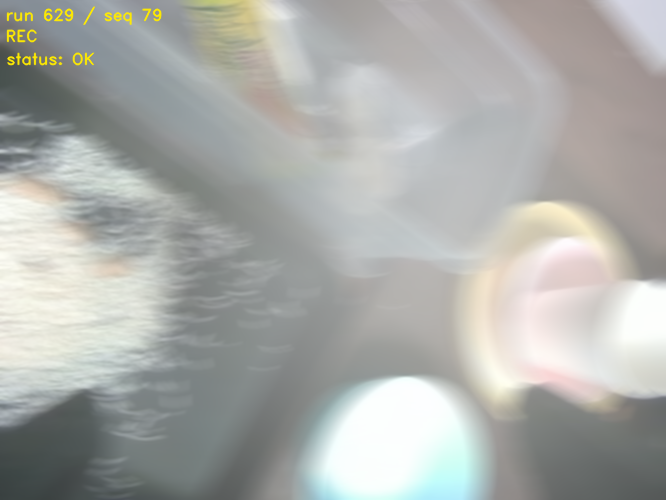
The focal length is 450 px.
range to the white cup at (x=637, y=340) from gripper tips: 31.0 centimeters
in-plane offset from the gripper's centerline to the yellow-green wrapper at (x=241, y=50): 4.0 centimeters to the left, 6.1 centimeters up
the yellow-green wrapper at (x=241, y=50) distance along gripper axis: 22.6 centimeters
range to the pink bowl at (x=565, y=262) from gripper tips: 31.4 centimeters
